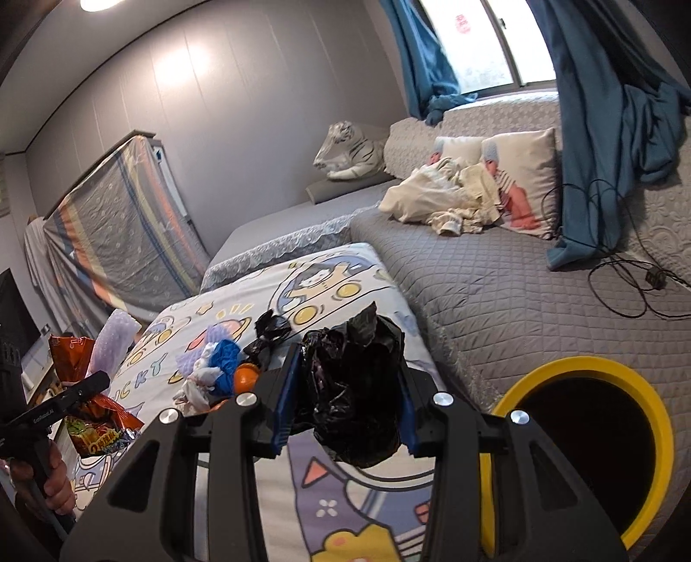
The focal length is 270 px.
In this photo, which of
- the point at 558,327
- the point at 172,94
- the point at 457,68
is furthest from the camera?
the point at 172,94

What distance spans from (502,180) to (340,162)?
1547 mm

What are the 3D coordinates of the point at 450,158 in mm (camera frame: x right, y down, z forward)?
(447, -524, 982)

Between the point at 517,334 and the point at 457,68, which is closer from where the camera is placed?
the point at 517,334

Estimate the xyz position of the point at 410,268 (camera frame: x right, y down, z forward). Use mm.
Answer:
(197, -38, 782)

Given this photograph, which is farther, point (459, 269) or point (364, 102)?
point (364, 102)

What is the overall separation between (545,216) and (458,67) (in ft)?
5.075

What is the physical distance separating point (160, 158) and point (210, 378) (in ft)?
7.584

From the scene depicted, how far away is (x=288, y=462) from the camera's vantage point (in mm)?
223

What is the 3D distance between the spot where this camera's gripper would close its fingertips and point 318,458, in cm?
16.9

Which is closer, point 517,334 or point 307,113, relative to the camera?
point 517,334

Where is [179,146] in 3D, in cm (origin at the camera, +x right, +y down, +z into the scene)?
(-151.4, -122.7, 184.8)

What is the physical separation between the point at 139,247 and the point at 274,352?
2.005m

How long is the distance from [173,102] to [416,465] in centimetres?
285.0

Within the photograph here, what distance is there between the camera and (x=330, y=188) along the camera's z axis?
2072mm

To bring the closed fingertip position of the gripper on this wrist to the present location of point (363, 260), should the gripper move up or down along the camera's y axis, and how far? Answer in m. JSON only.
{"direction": "up", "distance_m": 0.083}

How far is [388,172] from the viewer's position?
6.894ft

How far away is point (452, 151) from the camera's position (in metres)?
1.075

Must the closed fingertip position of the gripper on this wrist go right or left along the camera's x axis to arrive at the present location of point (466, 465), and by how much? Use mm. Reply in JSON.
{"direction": "right", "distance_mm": 28}

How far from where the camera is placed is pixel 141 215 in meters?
1.556

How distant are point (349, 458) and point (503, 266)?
683mm

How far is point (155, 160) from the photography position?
156.2cm

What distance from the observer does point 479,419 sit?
6.8cm

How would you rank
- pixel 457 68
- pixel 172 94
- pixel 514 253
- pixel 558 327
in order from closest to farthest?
pixel 558 327 → pixel 514 253 → pixel 457 68 → pixel 172 94

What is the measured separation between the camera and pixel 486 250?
28.16 inches

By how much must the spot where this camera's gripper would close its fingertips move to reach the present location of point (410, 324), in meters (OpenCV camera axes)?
(0.104, 0.033, 0.285)

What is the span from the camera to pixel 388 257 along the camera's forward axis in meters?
0.927
